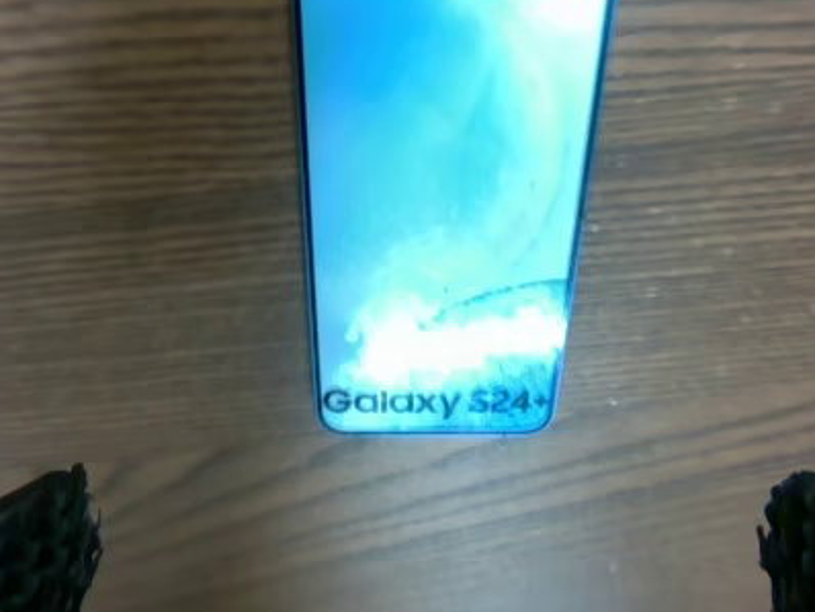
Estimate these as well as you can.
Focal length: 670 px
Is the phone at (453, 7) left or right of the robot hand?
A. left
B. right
B

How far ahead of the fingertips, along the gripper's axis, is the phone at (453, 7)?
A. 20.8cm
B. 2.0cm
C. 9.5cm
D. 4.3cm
C

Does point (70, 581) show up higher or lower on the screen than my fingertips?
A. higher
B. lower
B

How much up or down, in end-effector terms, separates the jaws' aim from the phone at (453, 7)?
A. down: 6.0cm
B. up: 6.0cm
B

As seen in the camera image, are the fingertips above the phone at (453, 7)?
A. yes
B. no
B

